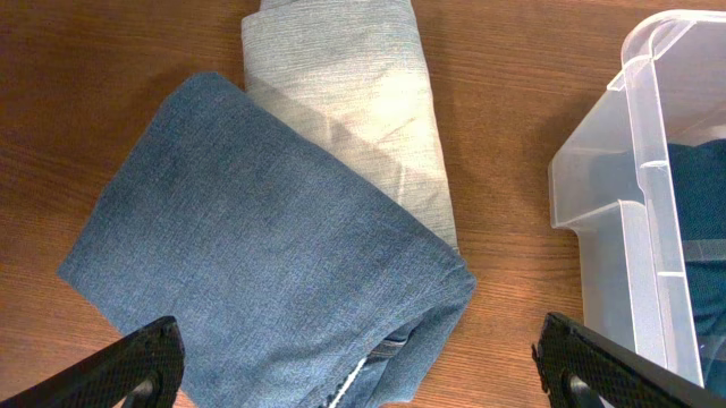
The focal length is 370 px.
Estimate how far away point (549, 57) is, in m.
0.34
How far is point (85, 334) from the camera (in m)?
0.29
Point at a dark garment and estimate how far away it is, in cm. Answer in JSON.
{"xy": [243, 239], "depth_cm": 22.5}
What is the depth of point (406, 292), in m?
0.20
